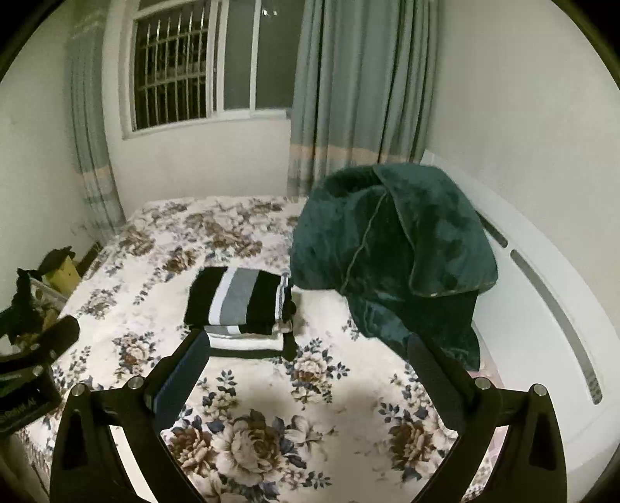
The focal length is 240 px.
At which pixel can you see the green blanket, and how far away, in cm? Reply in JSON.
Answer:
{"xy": [391, 252], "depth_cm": 79.0}

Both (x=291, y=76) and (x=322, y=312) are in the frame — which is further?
(x=291, y=76)

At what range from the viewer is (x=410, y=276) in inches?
30.00

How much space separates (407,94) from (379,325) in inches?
51.07

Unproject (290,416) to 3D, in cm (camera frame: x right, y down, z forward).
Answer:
(-4.4, 37.6, 50.9)

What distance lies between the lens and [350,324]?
2.444ft

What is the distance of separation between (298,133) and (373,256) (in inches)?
34.83

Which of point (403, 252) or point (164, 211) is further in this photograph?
point (164, 211)

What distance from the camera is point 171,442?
39.2 cm

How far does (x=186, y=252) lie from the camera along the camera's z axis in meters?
0.936

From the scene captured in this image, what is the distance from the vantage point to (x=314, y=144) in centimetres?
129.6

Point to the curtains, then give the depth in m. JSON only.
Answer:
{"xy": [359, 84], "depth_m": 1.049}

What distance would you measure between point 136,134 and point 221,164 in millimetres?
730

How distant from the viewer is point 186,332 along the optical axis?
0.657m

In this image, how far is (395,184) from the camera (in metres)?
0.851

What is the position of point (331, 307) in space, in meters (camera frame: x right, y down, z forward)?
(0.079, 0.142, 0.792)

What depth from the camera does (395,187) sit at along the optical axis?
0.843 metres

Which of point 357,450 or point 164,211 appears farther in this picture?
point 164,211

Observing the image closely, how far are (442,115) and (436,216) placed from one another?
82.4cm
